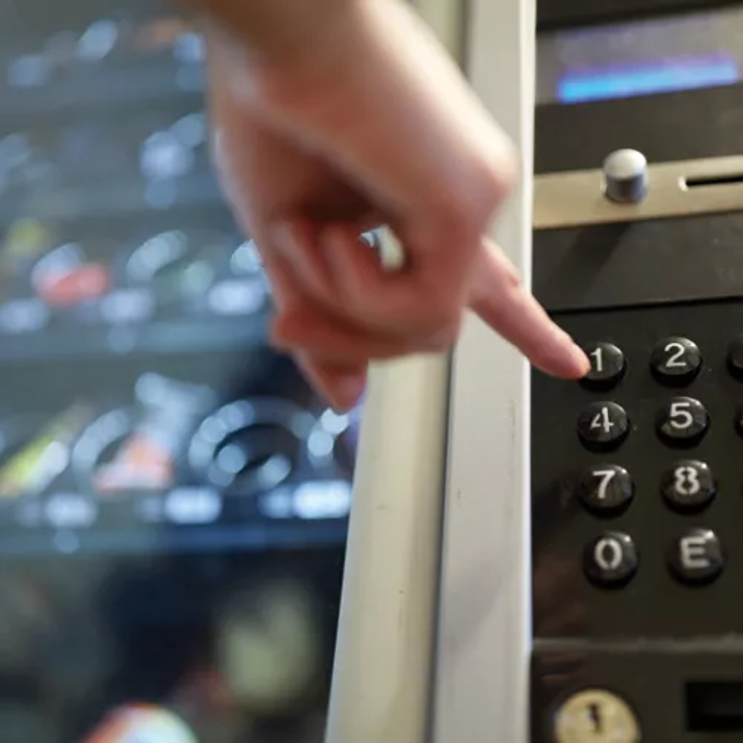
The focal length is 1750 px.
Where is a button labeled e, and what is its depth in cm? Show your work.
Location: (697, 556)
Endpoints: (682, 580), (714, 532)
Apparent size = sqrt((714 - 682)**2 + (580 - 532)**2) = 58 px
Real size ~ 1.6 cm
Distance from the camera = focal length * real size / apparent size = 1750 * 1.6 / 58 = 48.3 cm
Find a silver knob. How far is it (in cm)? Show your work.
Location: (626, 176)
Endpoints: (624, 150), (626, 202)
Apparent size = sqrt((626 - 624)**2 + (202 - 150)**2) = 52 px
Real size ~ 1.7 cm
Distance from the camera = focal length * real size / apparent size = 1750 * 1.7 / 52 = 57.2 cm
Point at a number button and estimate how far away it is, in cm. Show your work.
Location: (611, 559)
Endpoints: (592, 581), (630, 537)
Apparent size = sqrt((630 - 592)**2 + (581 - 537)**2) = 58 px
Real size ~ 1.7 cm
Distance from the camera = focal length * real size / apparent size = 1750 * 1.7 / 58 = 51.3 cm
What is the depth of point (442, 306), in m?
0.407
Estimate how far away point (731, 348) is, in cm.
52.6
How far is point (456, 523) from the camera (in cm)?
52.1
